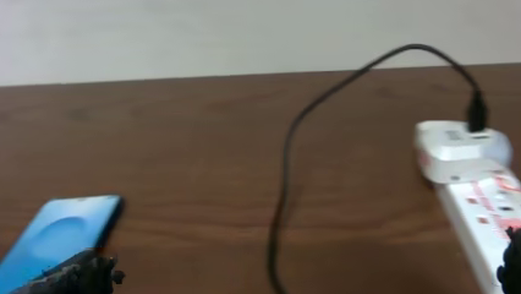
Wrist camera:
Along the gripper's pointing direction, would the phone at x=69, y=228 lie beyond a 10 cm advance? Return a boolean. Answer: True
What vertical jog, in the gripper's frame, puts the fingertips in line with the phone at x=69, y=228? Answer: 14.3 cm down.
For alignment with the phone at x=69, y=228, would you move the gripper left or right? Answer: Left.
